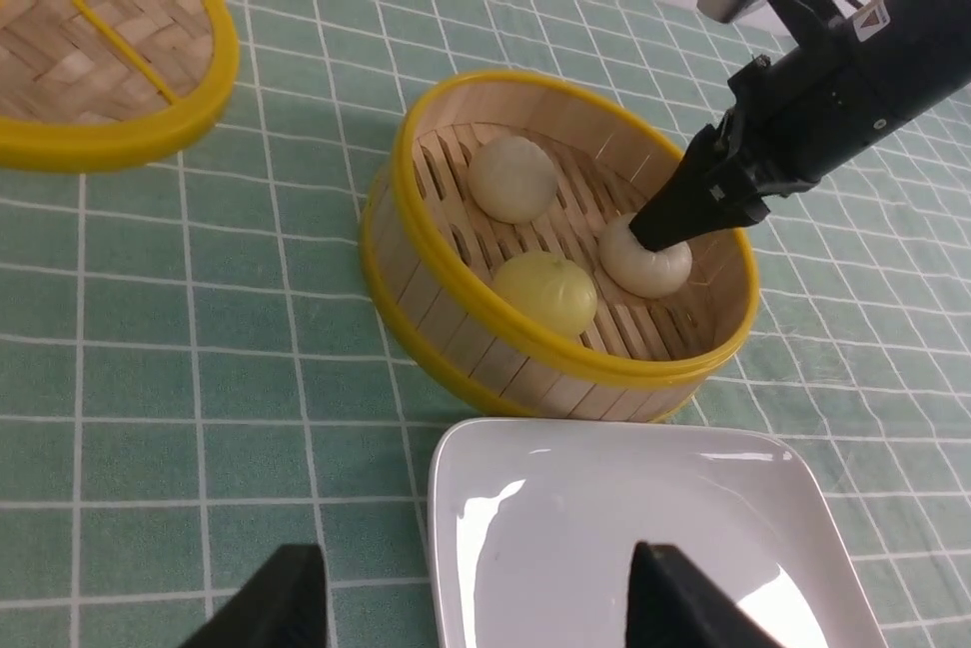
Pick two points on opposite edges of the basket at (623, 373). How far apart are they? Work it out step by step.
Real size: about 20.3 cm
Edge pixels: (400, 130), (698, 385)
Apparent size = sqrt((698 - 400)^2 + (385 - 130)^2) = 392 px
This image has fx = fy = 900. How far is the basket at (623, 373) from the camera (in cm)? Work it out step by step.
Distance from the camera = focal length * real size / apparent size = 900 * 20.3 / 392 = 46.6 cm
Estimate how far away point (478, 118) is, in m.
0.562
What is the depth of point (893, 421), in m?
0.603
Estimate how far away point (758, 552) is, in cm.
48.0
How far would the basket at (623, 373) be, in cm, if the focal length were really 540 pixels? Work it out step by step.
Distance from the camera = focal length * real size / apparent size = 540 * 20.3 / 392 = 28.0 cm
